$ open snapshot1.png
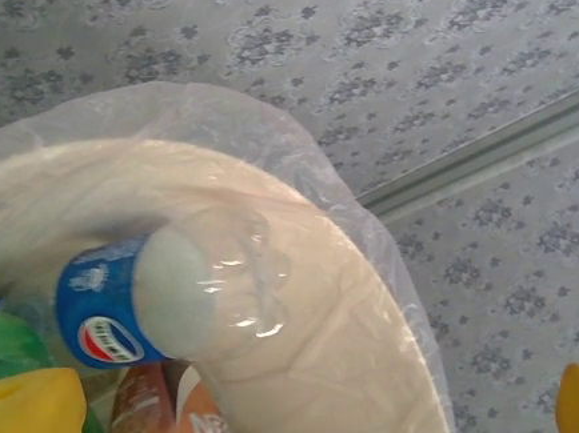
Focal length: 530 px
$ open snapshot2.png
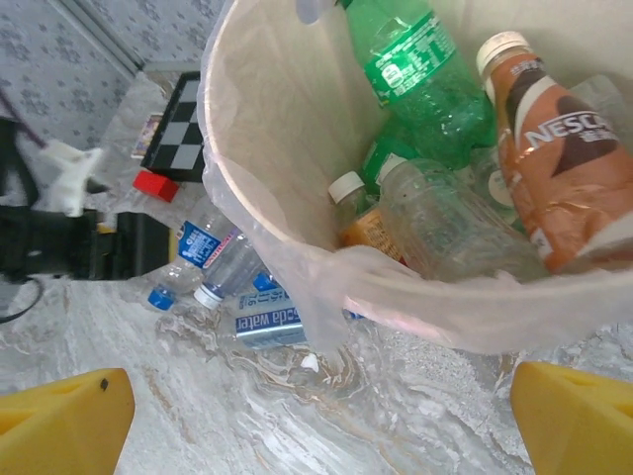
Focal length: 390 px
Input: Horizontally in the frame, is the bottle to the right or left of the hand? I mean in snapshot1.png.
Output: left
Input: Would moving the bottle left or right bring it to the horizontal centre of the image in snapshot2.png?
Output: left
